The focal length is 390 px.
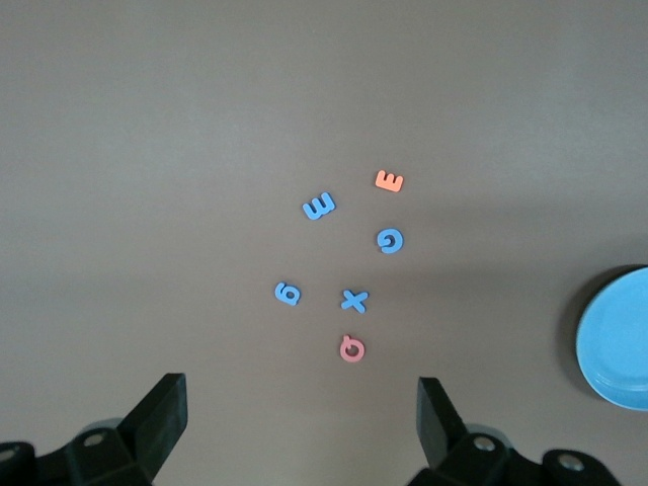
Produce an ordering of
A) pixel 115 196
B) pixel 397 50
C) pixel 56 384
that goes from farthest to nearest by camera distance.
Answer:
pixel 56 384
pixel 115 196
pixel 397 50

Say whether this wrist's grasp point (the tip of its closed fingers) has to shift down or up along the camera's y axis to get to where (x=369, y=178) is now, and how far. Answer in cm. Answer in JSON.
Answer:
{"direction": "up", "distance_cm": 15.0}

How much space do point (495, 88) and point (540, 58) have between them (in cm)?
6.2

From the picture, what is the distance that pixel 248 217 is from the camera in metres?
0.514

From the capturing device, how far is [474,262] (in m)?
0.516

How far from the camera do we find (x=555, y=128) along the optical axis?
48.4 cm

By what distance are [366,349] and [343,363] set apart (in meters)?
0.037

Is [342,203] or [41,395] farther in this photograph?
[41,395]

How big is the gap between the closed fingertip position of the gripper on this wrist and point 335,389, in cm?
41.2

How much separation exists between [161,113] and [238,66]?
0.376 feet

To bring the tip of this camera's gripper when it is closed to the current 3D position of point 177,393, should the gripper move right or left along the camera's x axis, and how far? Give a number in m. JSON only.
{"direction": "left", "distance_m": 0.044}

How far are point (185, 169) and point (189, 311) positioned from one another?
191 millimetres

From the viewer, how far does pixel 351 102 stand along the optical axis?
1.593 ft

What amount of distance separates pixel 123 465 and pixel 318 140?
1.460ft

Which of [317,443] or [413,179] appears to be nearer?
[413,179]

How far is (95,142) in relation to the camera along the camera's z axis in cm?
50.1

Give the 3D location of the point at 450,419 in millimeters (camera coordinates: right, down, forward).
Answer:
(37, 52, 117)

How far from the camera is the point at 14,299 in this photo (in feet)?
1.777

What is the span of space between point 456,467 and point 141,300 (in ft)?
1.731

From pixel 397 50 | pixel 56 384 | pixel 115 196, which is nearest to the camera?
pixel 397 50

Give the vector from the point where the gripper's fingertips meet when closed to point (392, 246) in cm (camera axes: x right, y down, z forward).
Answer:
(9.5, -6.3, 34.5)

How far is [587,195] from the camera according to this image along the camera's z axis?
1.630 feet

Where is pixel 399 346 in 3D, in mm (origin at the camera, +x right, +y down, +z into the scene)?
(99, 137, 539)

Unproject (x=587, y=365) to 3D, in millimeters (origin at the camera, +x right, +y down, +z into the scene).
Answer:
(349, 158, 521)

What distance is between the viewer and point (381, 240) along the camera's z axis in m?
0.509

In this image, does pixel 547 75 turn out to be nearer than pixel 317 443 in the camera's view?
Yes

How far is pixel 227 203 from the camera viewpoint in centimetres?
51.1
